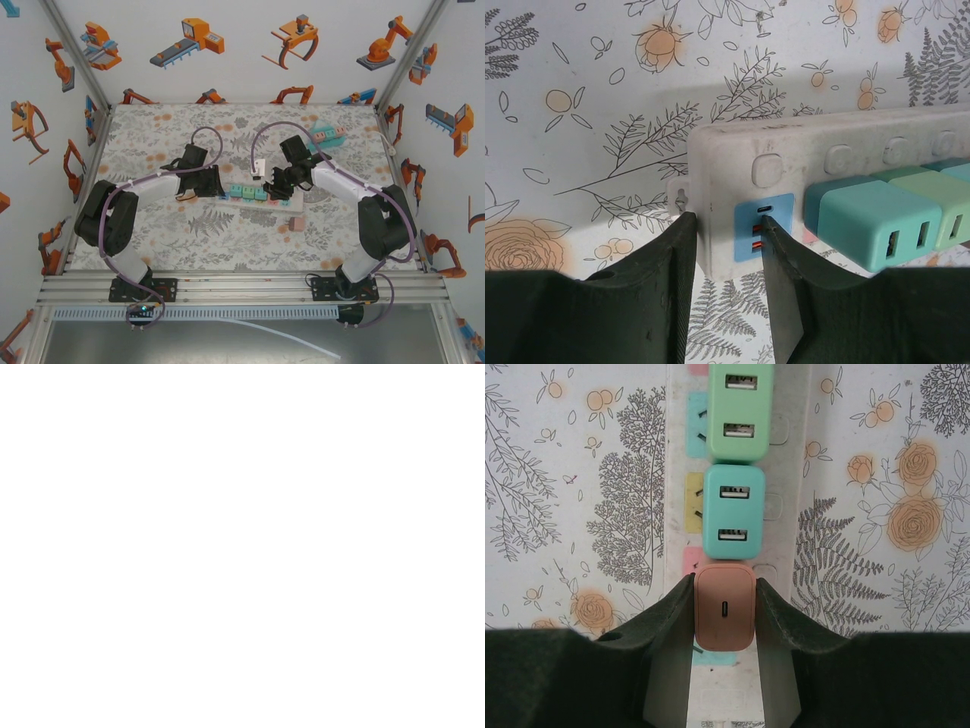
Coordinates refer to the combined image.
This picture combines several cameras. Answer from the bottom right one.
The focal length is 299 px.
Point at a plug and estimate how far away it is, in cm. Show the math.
Position in the image: (724, 622)
Opposite edges: (725, 562), (725, 652)
Span in the image = 652 - 562 = 90 px
Physical span ≈ 4.2 cm
Depth = focal length × physical span / span in the image = 299 × 4.2 / 90 = 14.0 cm
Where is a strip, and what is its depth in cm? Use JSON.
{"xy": [788, 478], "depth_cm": 16.6}
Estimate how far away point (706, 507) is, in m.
0.123
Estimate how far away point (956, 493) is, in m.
0.208
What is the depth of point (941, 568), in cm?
22.1
